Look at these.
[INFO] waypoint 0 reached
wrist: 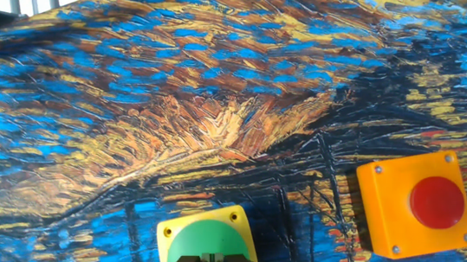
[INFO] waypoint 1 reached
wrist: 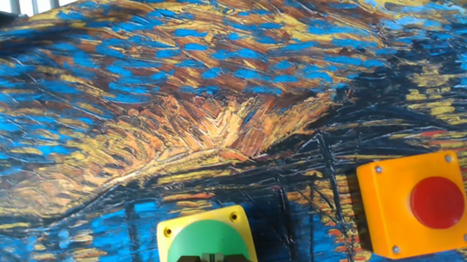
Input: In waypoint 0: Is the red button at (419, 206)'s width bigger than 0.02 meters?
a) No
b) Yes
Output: b
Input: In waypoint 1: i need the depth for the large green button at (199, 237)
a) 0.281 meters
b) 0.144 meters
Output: a
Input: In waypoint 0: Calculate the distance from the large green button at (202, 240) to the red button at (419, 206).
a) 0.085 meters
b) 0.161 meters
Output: b
